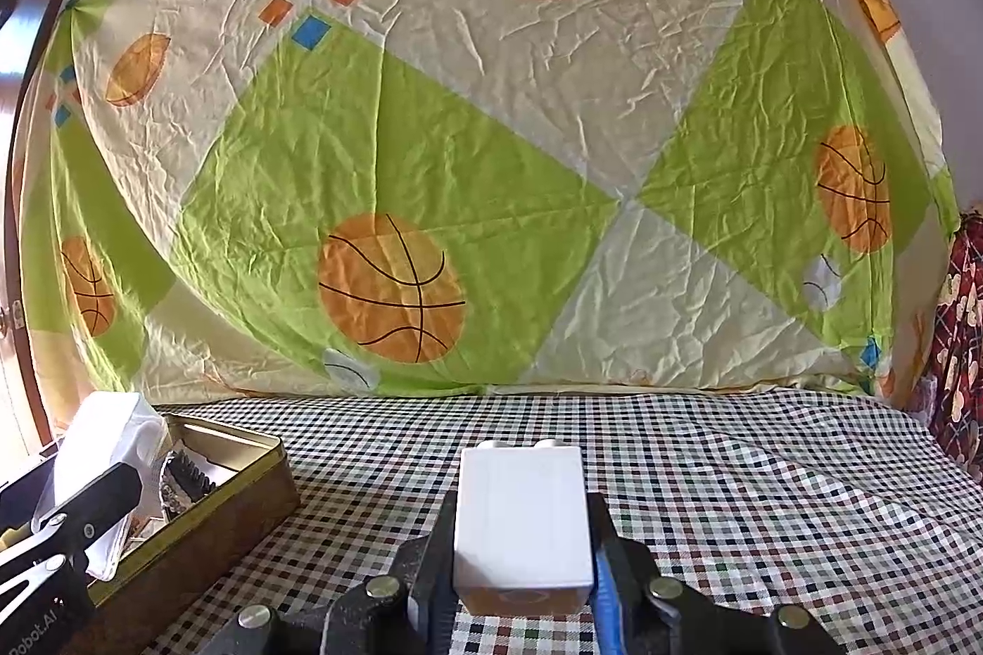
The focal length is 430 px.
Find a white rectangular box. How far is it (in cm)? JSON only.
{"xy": [521, 542], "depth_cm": 9.4}
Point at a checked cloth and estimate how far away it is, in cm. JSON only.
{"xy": [825, 504], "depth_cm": 26.3}
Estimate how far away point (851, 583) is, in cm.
18.4
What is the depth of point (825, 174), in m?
0.361
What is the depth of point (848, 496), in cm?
25.9
